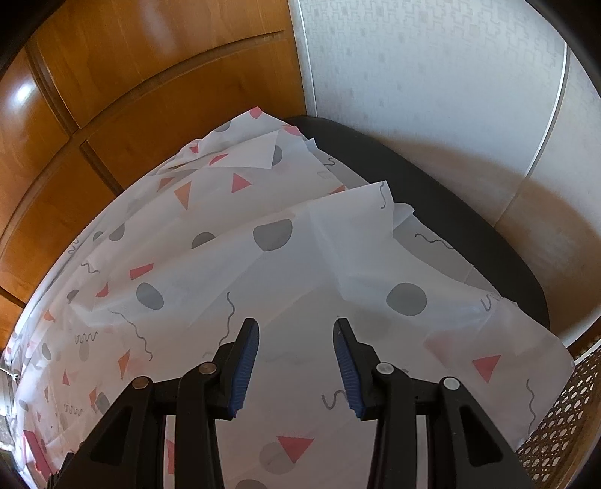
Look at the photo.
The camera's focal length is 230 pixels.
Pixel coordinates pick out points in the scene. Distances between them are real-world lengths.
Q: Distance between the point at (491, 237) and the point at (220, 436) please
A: 34.9 cm
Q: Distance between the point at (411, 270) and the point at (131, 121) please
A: 41.4 cm
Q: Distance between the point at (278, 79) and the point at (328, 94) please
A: 9.7 cm
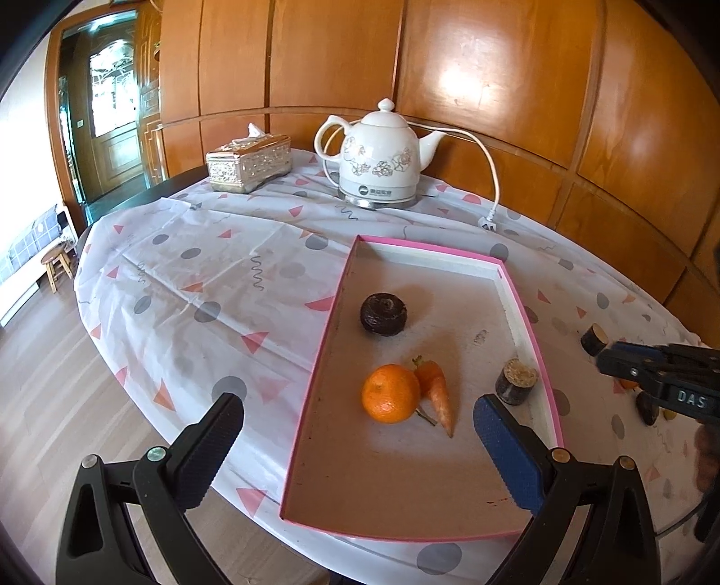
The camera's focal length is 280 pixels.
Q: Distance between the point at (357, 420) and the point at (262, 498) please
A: 9.5 cm
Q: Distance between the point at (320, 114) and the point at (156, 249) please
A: 49.9 cm
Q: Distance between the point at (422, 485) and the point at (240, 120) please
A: 96.2 cm
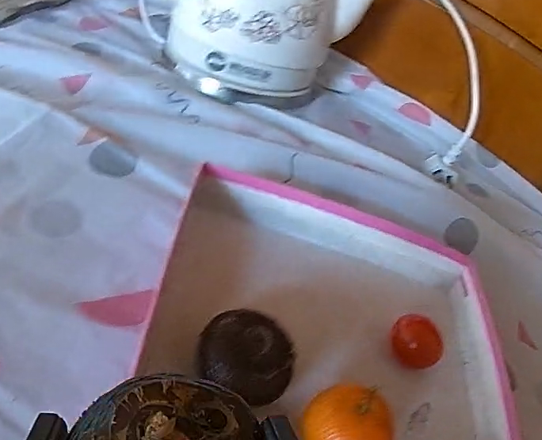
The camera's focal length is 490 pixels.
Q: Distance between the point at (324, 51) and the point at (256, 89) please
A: 7.8 cm
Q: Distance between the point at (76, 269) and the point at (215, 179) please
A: 9.6 cm
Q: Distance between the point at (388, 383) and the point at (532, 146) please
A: 38.9 cm
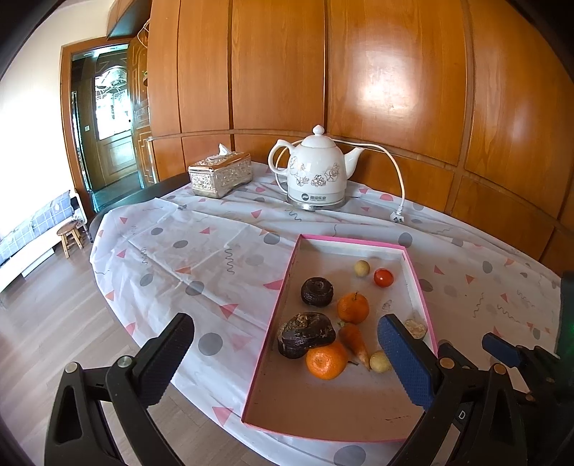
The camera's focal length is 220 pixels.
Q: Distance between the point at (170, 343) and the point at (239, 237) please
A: 34.8 cm
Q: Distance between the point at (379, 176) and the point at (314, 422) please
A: 57.8 cm
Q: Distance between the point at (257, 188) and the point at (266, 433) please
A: 60.3 cm
